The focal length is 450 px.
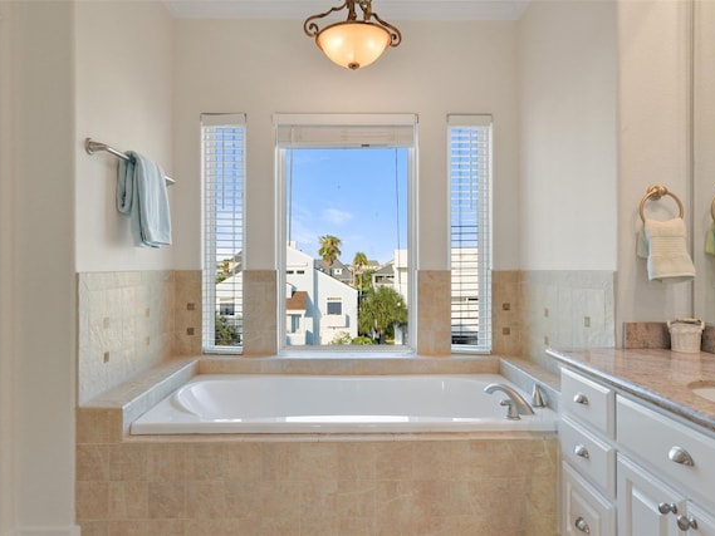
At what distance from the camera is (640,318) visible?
188 centimetres

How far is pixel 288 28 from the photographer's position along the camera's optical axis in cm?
285

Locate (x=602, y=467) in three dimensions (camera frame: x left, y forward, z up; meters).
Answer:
(-0.79, 1.46, -0.64)

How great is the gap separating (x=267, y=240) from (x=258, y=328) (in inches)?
22.2

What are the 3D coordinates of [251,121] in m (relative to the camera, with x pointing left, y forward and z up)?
(0.67, 2.86, 0.94)

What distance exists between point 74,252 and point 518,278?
2442mm

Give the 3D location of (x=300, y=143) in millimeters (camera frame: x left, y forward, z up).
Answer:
(366, 2907, 805)

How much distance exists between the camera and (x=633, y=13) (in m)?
1.87

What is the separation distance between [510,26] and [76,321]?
2960mm

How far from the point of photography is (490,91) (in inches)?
114

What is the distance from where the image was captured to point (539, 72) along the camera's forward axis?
2.57 m

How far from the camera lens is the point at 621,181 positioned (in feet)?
6.10

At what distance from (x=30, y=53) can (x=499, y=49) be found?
8.32ft

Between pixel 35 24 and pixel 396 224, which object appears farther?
pixel 396 224

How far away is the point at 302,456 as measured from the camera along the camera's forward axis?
72.0 inches

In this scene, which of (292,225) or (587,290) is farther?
(292,225)

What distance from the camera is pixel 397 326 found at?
9.93 ft

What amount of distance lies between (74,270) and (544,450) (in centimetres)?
209

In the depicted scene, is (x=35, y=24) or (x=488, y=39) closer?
(x=35, y=24)

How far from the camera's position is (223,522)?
1819 millimetres

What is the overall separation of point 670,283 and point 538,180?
0.99 m
